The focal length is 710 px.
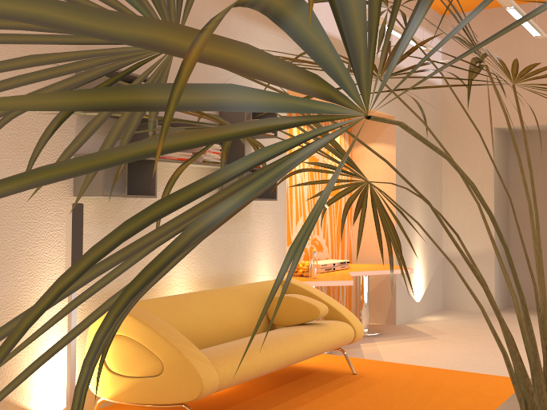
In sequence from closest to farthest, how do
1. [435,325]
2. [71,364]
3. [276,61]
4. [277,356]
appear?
[276,61]
[71,364]
[277,356]
[435,325]

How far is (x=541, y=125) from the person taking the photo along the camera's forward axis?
9.64 m

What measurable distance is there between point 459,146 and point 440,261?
1.68 meters

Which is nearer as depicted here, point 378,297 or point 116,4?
point 116,4

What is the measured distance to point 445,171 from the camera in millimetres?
10307

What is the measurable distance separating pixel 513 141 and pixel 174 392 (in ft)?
8.35

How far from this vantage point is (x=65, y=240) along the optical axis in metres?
4.03

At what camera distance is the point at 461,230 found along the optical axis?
10180mm

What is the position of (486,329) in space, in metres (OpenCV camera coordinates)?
(2.56, 1.49, 8.55)

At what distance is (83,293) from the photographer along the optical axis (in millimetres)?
740

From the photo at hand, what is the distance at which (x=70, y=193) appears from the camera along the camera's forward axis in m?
4.39

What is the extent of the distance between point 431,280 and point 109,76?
657cm

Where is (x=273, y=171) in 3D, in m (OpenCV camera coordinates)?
(0.00, -0.04, 0.75)

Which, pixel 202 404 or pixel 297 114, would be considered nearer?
pixel 202 404

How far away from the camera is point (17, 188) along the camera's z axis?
0.50 m

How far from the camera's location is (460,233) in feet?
33.4

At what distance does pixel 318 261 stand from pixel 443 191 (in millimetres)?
3290

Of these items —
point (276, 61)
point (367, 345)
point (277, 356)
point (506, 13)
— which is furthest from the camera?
point (506, 13)

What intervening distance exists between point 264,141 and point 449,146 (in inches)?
190

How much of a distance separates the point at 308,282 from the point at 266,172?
5939 mm

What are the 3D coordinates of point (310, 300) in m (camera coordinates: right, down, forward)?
(0.28, 0.72, 5.37)

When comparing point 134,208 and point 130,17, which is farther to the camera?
point 134,208

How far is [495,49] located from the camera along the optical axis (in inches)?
391
